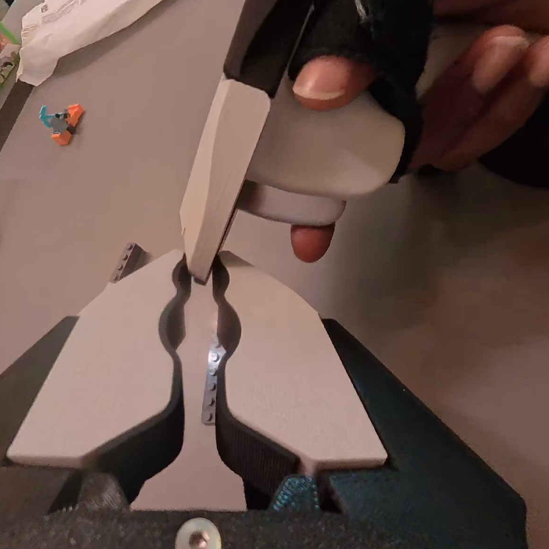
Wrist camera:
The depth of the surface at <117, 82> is 0.365 m.
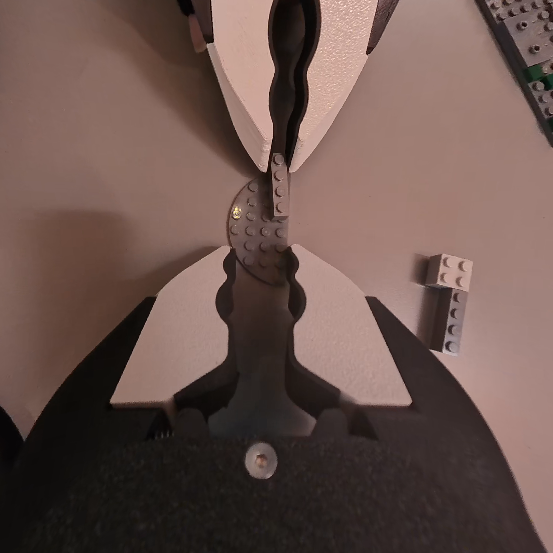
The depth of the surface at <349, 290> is 0.099 m.
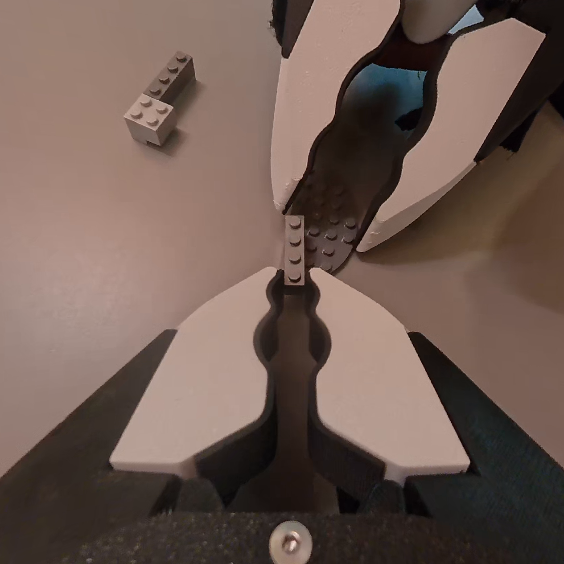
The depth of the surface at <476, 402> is 0.073 m.
